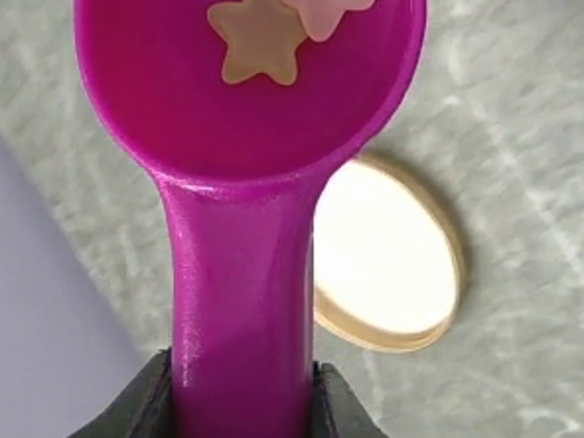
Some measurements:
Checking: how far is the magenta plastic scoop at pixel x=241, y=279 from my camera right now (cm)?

Roughly 11.7 cm from the viewpoint.

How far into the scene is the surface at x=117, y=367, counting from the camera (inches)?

It's 20.0 in away.

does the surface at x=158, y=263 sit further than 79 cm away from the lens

no

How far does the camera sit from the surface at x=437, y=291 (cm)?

Roughly 29.2 cm from the viewpoint.

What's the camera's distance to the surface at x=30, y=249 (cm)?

48.8 cm, roughly.

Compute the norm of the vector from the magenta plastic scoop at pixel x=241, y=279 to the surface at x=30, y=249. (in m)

roughly 0.404 m

